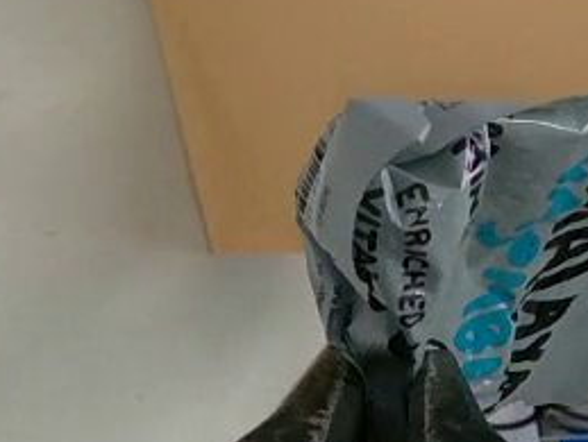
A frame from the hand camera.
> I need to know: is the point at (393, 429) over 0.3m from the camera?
nope
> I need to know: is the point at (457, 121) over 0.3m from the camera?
nope
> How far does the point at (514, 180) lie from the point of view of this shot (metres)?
0.14m
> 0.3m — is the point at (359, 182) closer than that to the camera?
yep
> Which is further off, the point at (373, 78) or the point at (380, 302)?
the point at (373, 78)
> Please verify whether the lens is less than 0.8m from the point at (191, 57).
yep
